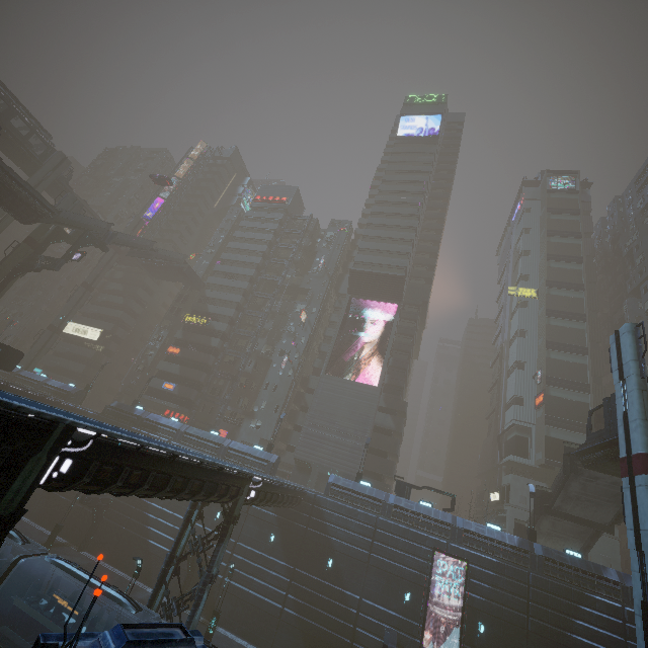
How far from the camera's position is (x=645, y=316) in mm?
51125

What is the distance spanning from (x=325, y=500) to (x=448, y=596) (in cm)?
1188

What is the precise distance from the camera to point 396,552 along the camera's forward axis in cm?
2753

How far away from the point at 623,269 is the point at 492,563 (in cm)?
6873

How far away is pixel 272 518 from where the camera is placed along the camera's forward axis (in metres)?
30.6

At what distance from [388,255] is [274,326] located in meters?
23.0

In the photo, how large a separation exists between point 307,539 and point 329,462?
530 inches

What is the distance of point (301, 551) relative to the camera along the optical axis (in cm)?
2908

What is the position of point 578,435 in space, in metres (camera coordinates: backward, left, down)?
(-43.72, -34.36, 15.10)

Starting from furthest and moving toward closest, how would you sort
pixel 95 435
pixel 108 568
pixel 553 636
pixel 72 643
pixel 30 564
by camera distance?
1. pixel 108 568
2. pixel 553 636
3. pixel 30 564
4. pixel 95 435
5. pixel 72 643

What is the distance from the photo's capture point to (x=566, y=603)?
78.7 ft

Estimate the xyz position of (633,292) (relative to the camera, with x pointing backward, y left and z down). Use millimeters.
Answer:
(-59000, -56327, -5808)

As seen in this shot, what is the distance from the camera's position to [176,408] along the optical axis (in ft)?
162

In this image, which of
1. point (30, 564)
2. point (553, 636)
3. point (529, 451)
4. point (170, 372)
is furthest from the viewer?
point (170, 372)

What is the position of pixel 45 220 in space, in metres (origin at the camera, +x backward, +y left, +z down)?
(-37.22, 32.04, -11.92)

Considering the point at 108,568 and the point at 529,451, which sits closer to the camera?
the point at 108,568

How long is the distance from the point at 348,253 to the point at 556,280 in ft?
120

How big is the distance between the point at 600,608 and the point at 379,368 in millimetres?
47170

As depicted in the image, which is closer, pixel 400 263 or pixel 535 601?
pixel 535 601

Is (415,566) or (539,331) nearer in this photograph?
(415,566)

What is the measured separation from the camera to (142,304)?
6931cm

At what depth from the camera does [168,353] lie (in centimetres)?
5494

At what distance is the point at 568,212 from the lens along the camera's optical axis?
62156 millimetres
